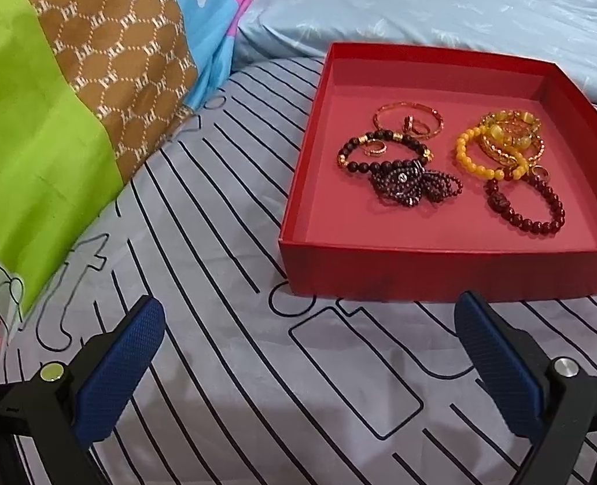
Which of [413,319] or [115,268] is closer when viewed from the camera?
[413,319]

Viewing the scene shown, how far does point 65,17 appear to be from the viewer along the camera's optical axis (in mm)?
199

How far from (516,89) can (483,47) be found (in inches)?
2.57

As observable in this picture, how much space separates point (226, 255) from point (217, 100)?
7.87 inches

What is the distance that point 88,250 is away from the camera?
0.746 feet

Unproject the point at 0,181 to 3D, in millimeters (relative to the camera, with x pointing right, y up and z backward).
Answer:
(-221, 35, -193)

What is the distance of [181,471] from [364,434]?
0.09 m

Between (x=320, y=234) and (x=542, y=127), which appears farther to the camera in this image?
(x=542, y=127)

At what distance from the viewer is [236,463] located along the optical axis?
0.14m

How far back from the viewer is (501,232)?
0.21m

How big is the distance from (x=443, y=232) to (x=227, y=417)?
16.5cm

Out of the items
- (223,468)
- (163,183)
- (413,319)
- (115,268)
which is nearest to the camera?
(223,468)

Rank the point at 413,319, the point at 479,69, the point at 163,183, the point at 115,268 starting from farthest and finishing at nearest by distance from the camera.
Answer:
1. the point at 479,69
2. the point at 163,183
3. the point at 115,268
4. the point at 413,319

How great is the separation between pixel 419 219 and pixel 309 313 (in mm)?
95

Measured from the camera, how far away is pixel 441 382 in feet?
0.52

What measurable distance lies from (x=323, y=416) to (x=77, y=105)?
278 millimetres

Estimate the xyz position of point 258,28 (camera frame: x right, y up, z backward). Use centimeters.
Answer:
(-5.1, 26.5, -38.5)

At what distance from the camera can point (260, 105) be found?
12.78 inches

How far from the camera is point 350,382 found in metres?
0.17

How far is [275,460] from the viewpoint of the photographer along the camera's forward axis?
0.476ft

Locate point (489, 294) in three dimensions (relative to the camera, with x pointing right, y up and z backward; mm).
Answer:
(102, -31, -172)

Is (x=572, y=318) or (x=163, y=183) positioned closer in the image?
(x=572, y=318)

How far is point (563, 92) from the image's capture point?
25.0 cm
